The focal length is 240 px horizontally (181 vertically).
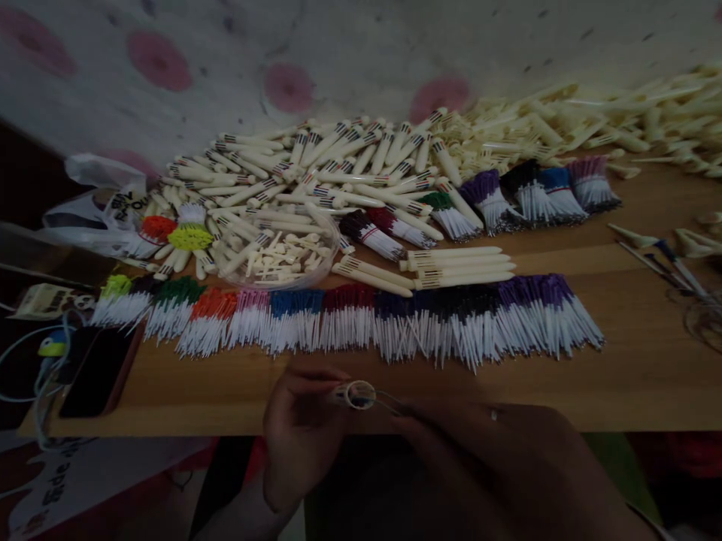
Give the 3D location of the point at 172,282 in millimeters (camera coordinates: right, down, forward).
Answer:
(-314, 28, 359)

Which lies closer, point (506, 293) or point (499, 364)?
point (499, 364)

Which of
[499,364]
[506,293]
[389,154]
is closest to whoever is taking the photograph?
[499,364]

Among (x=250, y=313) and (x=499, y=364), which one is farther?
(x=250, y=313)

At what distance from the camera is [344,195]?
1.174 ft

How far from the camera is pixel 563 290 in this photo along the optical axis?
0.302 meters

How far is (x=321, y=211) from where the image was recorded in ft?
1.144

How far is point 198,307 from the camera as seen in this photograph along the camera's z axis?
32.8 centimetres

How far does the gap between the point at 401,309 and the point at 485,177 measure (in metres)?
0.263

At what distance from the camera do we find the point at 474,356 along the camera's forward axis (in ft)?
0.896

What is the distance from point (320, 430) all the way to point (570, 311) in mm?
301

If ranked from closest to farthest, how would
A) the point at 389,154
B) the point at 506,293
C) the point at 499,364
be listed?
the point at 499,364 < the point at 506,293 < the point at 389,154

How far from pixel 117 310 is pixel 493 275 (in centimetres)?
56.6

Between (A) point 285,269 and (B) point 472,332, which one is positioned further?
(A) point 285,269

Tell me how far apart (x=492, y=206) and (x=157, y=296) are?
539mm

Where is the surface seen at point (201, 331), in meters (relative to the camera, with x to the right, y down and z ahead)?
(-0.223, 0.114, 0.306)

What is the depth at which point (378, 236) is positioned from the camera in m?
0.337

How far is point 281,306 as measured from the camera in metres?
0.320

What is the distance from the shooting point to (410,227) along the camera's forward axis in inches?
13.89

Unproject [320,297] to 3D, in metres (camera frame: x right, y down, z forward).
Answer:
(-0.056, 0.049, 0.321)

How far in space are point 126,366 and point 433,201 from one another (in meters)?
0.542

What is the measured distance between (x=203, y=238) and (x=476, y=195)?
16.38 inches

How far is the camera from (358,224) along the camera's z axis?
1.097 feet
